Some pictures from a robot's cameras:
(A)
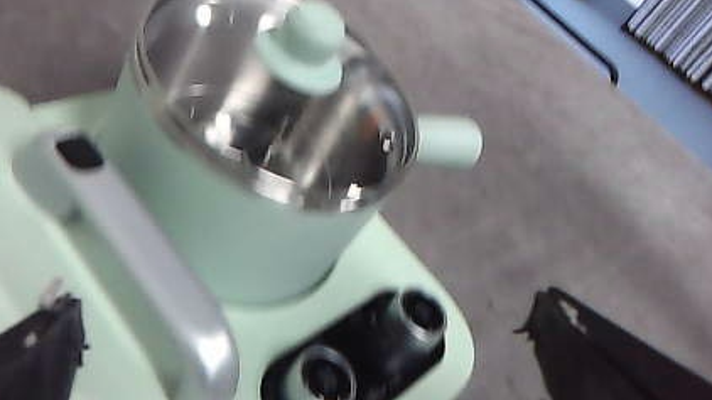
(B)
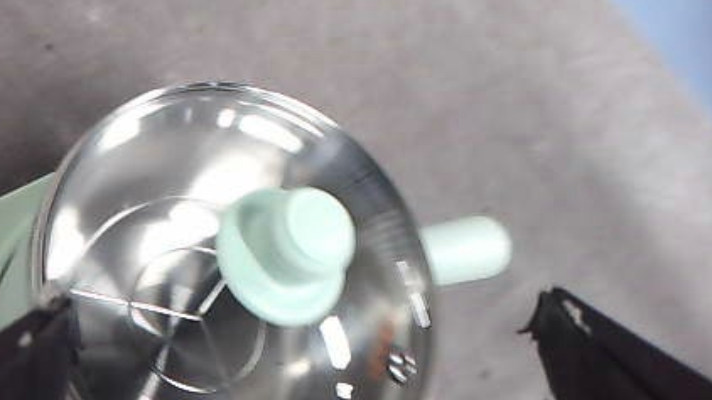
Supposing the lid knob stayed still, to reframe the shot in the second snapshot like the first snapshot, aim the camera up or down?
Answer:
down
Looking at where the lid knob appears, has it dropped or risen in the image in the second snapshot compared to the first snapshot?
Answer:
dropped
